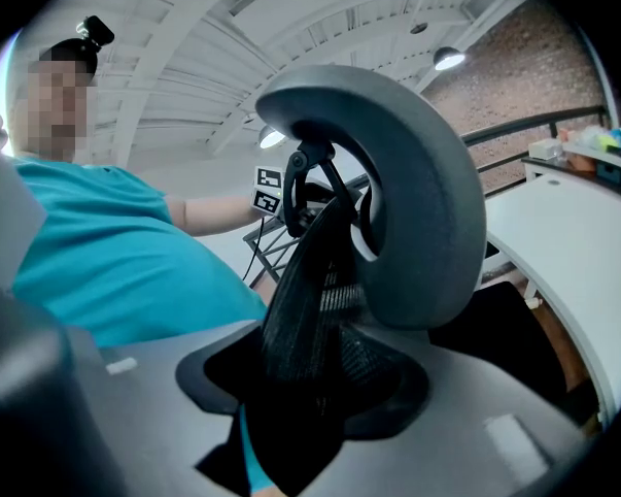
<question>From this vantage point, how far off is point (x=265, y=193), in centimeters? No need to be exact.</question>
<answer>It's 29cm away.</answer>
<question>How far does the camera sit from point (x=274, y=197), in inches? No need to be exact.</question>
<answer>It's 12in away.</answer>
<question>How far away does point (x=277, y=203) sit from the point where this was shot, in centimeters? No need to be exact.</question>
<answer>Close to 30cm.</answer>
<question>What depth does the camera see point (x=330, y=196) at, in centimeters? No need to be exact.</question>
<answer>Approximately 37cm.</answer>
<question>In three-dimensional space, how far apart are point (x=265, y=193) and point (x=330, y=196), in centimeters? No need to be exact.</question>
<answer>Close to 16cm.</answer>
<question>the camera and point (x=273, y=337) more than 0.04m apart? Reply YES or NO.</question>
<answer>YES</answer>
